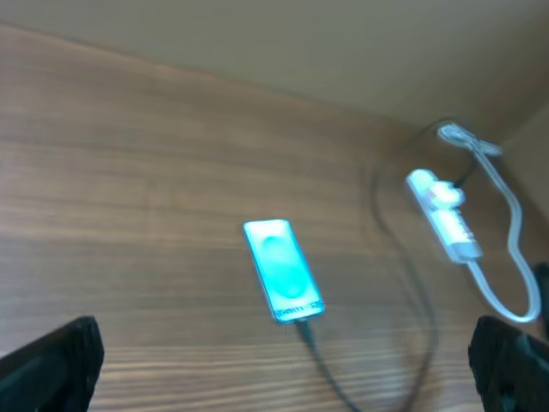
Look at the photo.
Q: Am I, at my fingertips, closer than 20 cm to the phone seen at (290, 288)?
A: no
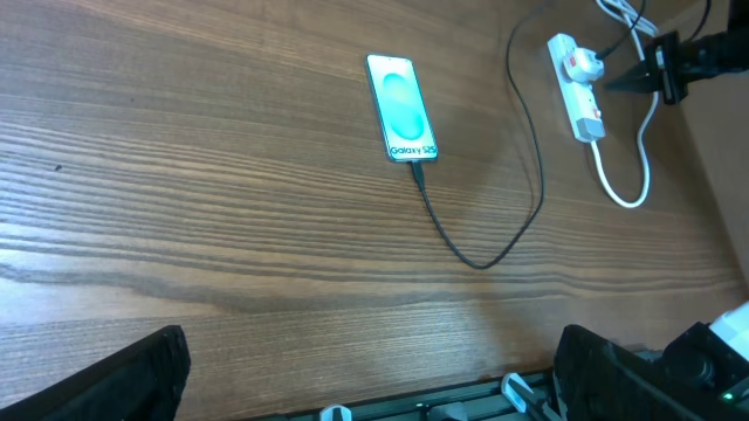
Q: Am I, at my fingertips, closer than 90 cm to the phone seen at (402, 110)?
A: yes
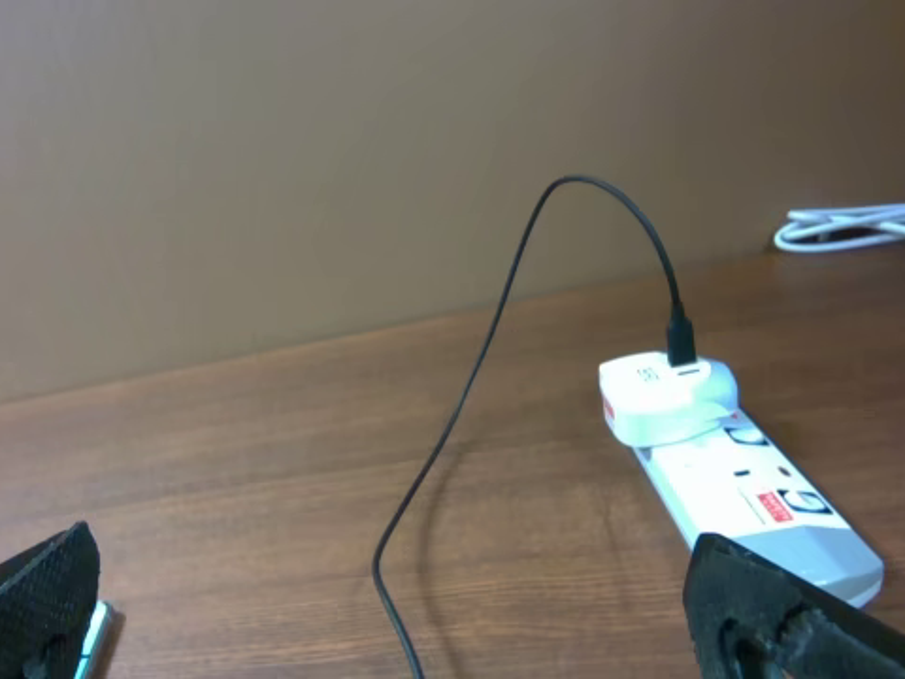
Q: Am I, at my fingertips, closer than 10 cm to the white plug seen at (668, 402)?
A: no
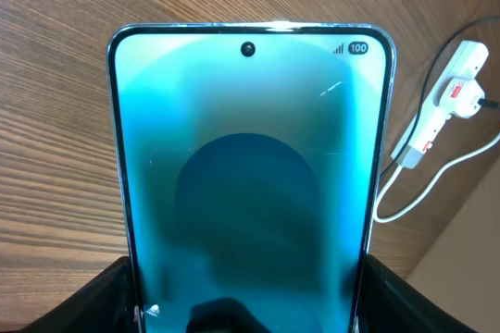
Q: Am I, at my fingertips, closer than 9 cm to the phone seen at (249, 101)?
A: yes
